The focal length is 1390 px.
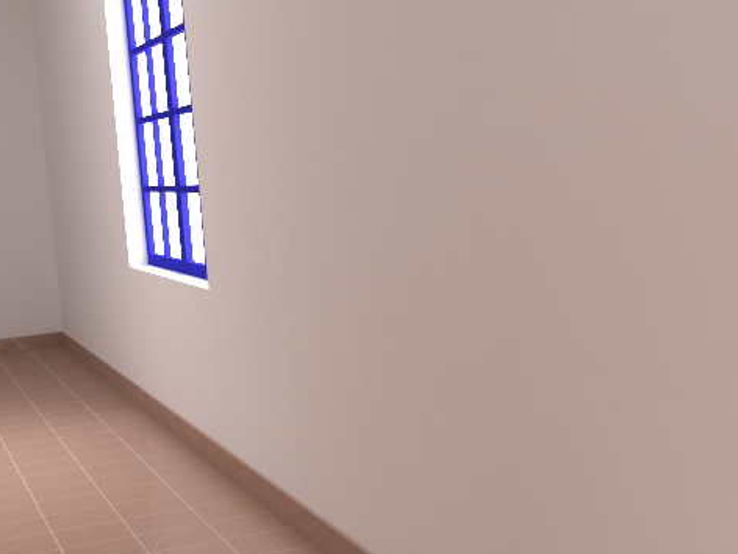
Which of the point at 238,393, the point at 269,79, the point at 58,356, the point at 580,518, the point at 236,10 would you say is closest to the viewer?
the point at 580,518

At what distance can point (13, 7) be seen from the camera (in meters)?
9.58

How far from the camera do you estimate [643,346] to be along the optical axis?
2313 mm

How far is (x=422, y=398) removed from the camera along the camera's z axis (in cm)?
331

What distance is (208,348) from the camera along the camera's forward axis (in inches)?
215

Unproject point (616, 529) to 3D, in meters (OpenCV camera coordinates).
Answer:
(0.44, 0.45, 2.48)

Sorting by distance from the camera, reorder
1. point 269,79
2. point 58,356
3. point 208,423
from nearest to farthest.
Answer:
point 269,79
point 208,423
point 58,356

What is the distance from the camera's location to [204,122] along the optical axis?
16.8 ft

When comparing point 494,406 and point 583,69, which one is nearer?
point 583,69

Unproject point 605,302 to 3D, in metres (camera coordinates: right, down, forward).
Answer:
(0.41, 0.04, 2.42)

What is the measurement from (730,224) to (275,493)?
288 cm

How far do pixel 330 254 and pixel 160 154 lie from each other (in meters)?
2.85

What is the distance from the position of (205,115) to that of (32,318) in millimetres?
5060

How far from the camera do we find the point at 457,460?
3150 mm

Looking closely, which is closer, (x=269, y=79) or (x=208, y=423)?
(x=269, y=79)

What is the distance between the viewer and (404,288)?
3347mm

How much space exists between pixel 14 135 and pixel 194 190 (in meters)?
4.22

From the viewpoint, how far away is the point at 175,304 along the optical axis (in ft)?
19.6

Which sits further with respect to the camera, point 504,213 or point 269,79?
point 269,79

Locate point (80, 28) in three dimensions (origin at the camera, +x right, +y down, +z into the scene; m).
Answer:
(-1.59, -1.37, 7.64)

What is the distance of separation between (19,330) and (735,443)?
8198mm

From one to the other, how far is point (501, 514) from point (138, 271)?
406 cm

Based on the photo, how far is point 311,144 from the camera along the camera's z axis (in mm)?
3913
